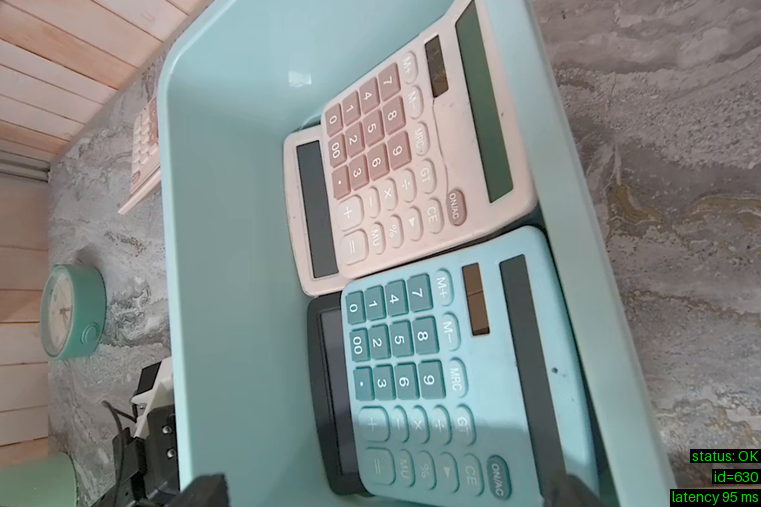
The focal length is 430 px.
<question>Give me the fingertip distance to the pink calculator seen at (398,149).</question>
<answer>about 19.5 cm</answer>
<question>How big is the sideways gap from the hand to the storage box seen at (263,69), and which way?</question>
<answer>left: 8.4 cm</answer>
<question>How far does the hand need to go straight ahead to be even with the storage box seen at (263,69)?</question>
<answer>about 24.0 cm</answer>
